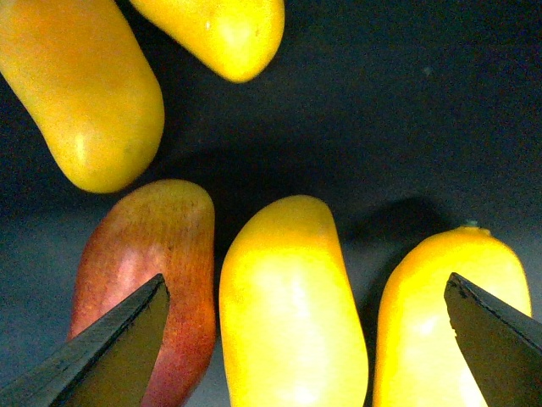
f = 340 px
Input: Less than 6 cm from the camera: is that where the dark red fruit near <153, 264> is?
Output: Nope.
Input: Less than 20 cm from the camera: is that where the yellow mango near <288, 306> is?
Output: Yep.
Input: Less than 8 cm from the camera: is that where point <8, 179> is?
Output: Nope.
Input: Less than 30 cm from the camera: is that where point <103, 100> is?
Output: Yep.
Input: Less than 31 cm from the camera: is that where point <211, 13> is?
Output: Yep.
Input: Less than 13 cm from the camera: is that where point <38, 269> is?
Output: Nope.
